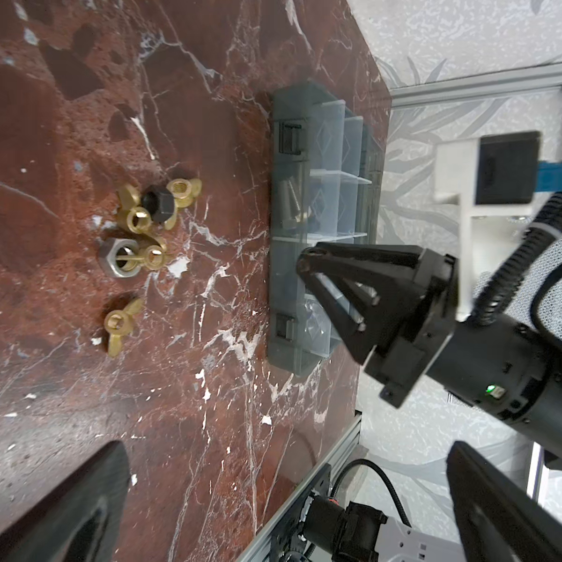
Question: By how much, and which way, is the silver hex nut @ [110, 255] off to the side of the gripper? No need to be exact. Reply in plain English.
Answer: Compared with the fingertips, the silver hex nut @ [110, 255] sits off to the side by 0.11 m to the left.

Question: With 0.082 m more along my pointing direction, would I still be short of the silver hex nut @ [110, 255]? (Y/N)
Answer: Y.

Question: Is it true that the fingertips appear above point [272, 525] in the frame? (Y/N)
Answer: Y.

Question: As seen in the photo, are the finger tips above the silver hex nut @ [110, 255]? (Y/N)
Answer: N.

